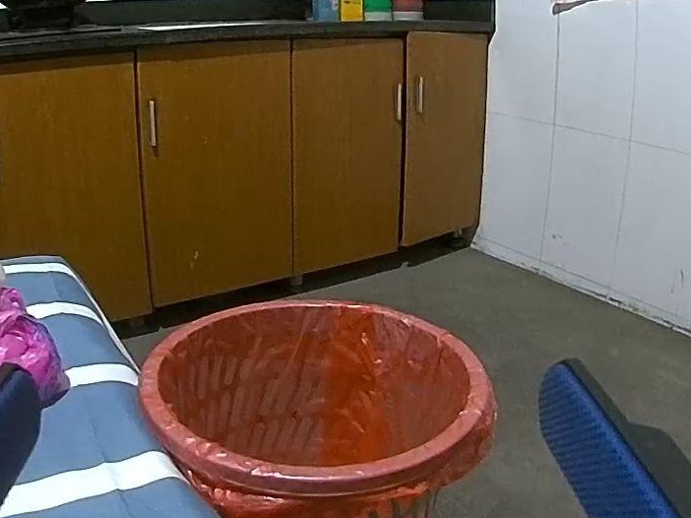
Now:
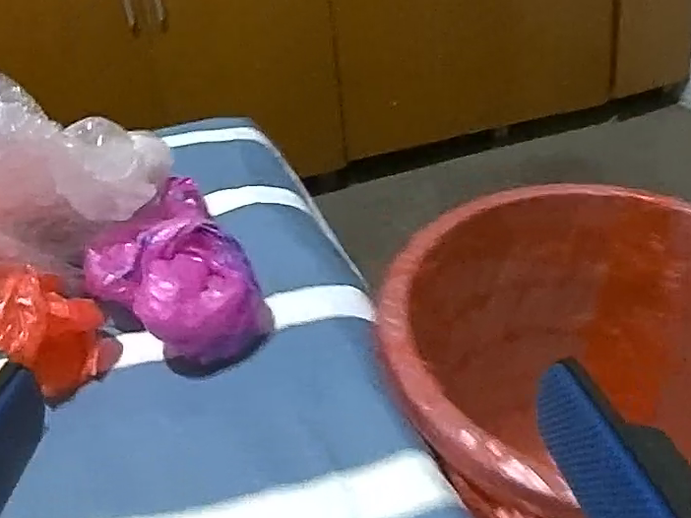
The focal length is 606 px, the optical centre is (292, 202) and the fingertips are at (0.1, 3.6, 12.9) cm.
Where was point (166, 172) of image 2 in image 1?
[0, 283]
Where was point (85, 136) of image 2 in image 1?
out of view
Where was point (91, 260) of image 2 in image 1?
out of view
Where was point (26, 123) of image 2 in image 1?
out of view
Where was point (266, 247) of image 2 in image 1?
[68, 341]
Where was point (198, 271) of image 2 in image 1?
[19, 345]
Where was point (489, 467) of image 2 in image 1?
[202, 457]
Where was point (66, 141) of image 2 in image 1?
out of view
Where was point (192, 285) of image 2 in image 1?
[15, 353]
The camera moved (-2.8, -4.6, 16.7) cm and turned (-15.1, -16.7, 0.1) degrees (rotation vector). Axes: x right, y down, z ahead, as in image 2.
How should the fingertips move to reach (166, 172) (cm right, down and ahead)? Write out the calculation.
In image 1: (0, 283)
Lens distortion: too large to triangulate
Depth ≈ 35.0 cm
Right of the camera = (x - centre x) × depth / focal length = (166 - 292) × 35.0 / 606 = -7.3 cm
Down from the camera = (y - centre y) × depth / focal length = (172 - 202) × 35.0 / 606 = -1.7 cm
From the fingertips = (right, down, depth) - fingertips = (-7.3, -1.7, 35.0) - (0.1, 3.6, 12.9) = (-7.4, -5.3, 22.1) cm
Between the fingers? no
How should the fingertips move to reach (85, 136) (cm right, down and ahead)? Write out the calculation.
In image 1: out of view, so can't triangulate
Depth ≈ 30.0 cm
Right of the camera ≈ -10.8 cm
Down from the camera ≈ -3.4 cm
From the fingertips = (right, down, depth) - fingertips = (-10.8, -3.4, 30.0) - (0.1, 3.6, 12.9) = (-10.9, -7.0, 17.1) cm
Between the fingers? no
